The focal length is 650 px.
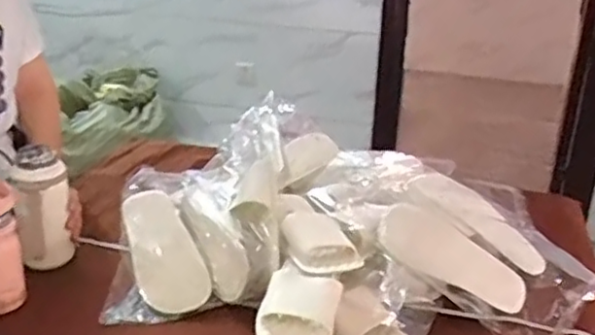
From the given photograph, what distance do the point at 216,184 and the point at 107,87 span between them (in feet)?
5.55

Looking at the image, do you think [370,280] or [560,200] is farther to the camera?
[560,200]

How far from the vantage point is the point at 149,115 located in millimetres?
2595

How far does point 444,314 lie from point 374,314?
118mm

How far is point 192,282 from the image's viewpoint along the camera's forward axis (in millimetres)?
946

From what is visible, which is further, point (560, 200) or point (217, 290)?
point (560, 200)

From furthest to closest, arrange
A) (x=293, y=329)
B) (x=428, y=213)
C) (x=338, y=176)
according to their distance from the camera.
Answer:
(x=338, y=176) > (x=428, y=213) > (x=293, y=329)

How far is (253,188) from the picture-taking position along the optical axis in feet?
3.27

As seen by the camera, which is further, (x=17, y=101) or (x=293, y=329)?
(x=17, y=101)

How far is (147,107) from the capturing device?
8.556ft

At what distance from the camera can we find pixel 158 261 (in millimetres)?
959

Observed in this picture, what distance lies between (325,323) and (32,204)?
461 millimetres

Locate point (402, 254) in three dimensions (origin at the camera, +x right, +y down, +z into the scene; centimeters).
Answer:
(16.9, 14.0, 104.4)

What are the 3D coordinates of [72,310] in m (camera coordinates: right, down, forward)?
(-0.320, 0.203, 0.922)

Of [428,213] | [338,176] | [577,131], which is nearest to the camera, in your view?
[428,213]

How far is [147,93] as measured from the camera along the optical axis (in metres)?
2.62

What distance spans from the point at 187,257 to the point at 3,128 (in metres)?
0.39

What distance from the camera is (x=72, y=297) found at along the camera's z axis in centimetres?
94.4

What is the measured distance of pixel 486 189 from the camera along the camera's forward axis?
3.944 ft

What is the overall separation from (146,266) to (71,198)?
171 millimetres

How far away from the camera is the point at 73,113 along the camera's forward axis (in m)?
2.57

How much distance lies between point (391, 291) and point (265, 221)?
208 millimetres

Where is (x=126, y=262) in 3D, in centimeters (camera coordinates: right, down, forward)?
(-25.4, 14.2, 97.0)
